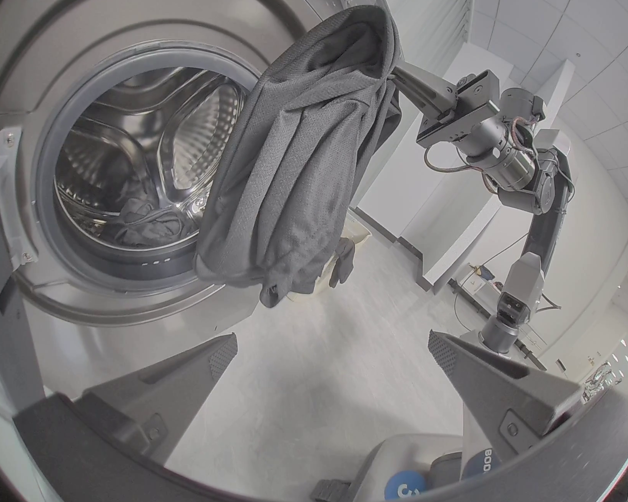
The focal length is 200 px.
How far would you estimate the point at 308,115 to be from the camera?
0.122 metres

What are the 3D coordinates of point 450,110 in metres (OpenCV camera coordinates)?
(0.122, -0.126, 0.130)

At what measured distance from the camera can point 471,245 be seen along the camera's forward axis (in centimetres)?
156.3

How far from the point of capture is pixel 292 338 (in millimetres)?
691

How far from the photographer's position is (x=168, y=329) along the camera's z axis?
0.347m

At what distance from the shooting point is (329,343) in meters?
0.750

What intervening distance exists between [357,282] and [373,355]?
1.675ft

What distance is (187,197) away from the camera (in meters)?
0.518

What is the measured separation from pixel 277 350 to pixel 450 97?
2.370 feet

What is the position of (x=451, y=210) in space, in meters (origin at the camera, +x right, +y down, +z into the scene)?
(1.759, -0.501, 2.192)

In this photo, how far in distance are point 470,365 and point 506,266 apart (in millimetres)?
2932

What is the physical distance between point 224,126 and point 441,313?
1959 mm

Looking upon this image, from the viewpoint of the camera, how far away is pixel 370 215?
102.39 inches

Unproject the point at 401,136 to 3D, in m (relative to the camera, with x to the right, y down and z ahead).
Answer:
(1.047, -1.386, 2.053)

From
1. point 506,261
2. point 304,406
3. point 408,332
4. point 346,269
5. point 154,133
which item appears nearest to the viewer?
point 154,133

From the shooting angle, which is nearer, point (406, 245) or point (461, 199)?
point (461, 199)

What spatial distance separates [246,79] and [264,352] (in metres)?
0.666

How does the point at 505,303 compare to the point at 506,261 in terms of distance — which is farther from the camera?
the point at 506,261

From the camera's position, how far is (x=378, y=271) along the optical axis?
1.541 meters

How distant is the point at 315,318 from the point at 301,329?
102 millimetres

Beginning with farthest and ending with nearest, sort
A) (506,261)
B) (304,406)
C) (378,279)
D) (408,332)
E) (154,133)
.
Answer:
(506,261), (378,279), (408,332), (304,406), (154,133)

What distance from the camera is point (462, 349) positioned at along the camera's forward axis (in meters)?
0.066

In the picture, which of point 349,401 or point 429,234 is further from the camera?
point 429,234
